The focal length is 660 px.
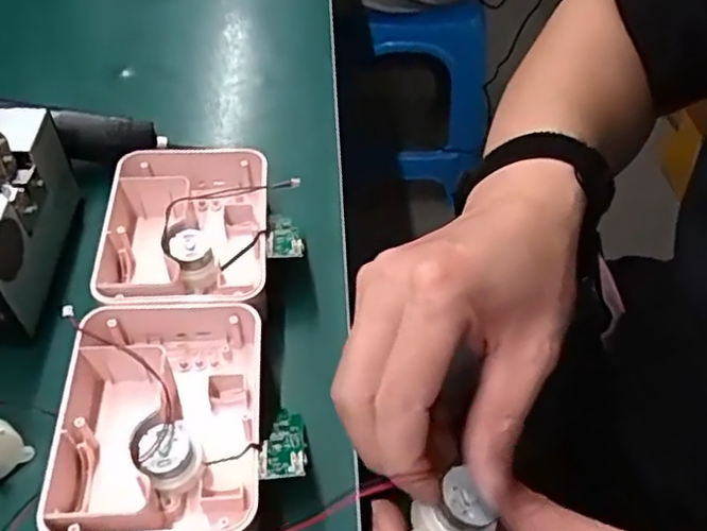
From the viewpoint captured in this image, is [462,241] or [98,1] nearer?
[462,241]

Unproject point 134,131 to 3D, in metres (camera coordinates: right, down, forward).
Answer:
(-0.158, -0.097, 0.474)

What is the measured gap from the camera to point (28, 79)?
42.70 inches

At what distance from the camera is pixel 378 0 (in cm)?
103.3

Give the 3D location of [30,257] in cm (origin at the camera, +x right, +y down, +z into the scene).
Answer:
(-18.9, -0.5, 38.3)

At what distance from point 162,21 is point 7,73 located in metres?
0.288

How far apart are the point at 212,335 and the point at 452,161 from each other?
3.305 feet

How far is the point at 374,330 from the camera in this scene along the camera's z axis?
0.818ft

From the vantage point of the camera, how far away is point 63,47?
1.093 m

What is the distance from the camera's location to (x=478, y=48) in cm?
118.8

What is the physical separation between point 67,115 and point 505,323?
349mm

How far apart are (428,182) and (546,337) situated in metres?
1.141

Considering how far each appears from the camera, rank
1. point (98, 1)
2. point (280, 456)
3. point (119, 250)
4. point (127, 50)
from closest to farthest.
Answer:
point (280, 456)
point (119, 250)
point (98, 1)
point (127, 50)

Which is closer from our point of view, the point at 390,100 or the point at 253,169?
the point at 253,169

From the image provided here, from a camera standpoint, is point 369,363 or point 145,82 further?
point 145,82

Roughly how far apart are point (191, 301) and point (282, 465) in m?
0.109

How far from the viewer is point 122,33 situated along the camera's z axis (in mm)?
1174

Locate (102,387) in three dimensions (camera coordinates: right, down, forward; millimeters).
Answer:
(-143, 69, 375)

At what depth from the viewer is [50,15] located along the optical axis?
3.401ft

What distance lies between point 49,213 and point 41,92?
0.833 m

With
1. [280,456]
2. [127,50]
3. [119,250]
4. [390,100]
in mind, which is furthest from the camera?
[390,100]

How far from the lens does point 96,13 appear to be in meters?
1.100

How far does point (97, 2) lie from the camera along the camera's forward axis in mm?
1084
